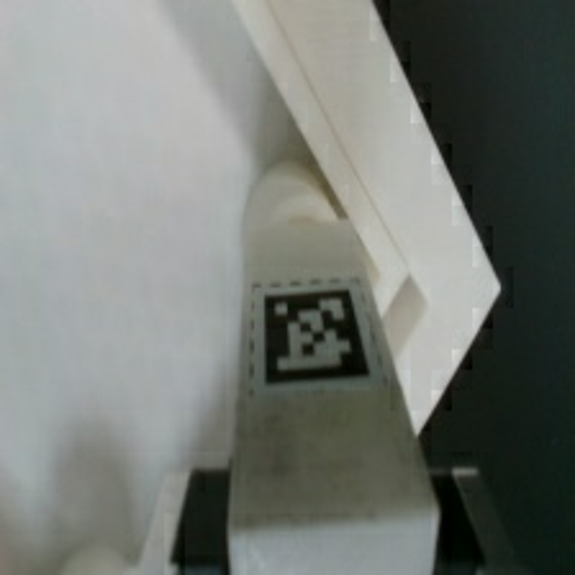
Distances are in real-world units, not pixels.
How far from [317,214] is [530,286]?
108mm

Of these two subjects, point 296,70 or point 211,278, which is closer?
point 296,70

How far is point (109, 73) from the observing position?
5.03 inches

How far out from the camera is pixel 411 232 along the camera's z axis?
13.0 cm

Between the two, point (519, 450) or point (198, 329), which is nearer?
point (198, 329)

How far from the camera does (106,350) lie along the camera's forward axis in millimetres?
146

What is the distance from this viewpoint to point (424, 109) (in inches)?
6.00

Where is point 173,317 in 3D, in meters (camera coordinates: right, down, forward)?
(-0.043, 0.007, 0.148)

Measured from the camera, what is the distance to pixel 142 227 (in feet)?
0.458

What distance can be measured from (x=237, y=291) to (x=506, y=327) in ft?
0.393

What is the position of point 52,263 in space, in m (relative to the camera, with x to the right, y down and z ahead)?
(-0.080, -0.004, 0.136)

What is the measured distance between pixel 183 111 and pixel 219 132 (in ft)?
0.040

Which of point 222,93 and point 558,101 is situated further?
point 558,101

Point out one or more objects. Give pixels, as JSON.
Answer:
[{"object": "held block", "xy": [314, 340]}]

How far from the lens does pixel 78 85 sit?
0.416ft

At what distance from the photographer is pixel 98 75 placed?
127mm

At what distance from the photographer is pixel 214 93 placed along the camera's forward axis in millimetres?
135

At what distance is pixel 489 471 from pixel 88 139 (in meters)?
0.190
